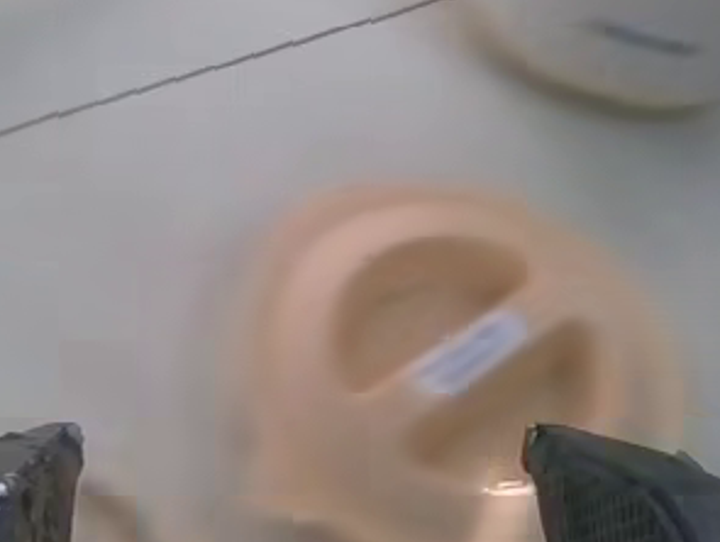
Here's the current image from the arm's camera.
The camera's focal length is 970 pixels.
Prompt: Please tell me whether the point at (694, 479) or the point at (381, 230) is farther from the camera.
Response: point at (381, 230)

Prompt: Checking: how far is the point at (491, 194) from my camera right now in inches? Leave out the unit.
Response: 12.7

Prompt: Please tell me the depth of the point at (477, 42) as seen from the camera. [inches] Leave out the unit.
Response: 15.6

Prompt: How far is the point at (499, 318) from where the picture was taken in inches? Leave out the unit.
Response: 11.4

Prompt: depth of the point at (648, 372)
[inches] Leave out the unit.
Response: 12.4

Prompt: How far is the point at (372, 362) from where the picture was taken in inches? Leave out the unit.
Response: 11.0

